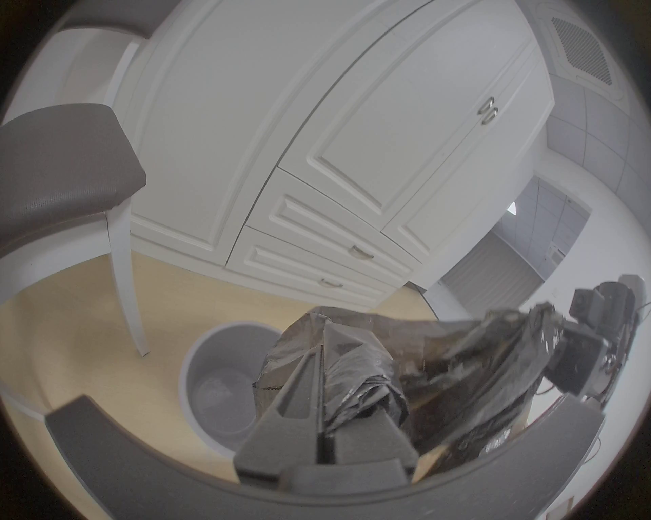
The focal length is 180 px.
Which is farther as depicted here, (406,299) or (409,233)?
(406,299)

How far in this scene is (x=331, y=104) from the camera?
0.31m

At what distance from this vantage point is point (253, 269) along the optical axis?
0.58m

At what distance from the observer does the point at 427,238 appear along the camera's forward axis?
0.69 metres

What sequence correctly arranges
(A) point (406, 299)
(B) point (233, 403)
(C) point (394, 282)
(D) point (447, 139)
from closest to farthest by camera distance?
(B) point (233, 403) → (D) point (447, 139) → (C) point (394, 282) → (A) point (406, 299)

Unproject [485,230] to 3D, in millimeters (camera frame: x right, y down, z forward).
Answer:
(2104, -394, 1778)

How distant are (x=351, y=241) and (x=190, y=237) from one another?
510mm

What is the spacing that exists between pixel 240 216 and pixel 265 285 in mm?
296

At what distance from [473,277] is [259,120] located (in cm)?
588.8

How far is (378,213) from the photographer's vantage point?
543 mm

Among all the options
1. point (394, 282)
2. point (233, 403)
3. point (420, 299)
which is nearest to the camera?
point (233, 403)

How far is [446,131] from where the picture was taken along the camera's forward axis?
384 millimetres

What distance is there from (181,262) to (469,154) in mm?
1056

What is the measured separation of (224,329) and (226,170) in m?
0.35

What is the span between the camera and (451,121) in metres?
0.36

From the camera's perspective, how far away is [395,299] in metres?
1.55

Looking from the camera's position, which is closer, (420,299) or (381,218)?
(381,218)

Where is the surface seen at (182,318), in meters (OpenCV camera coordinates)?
(-0.404, 0.167, 0.402)

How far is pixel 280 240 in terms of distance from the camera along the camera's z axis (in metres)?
0.52

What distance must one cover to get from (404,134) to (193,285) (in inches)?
30.67

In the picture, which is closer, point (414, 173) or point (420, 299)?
point (414, 173)

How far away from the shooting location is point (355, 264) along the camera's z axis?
2.232 feet

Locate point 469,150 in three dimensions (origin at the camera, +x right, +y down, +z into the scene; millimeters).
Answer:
(506, -384, 435)
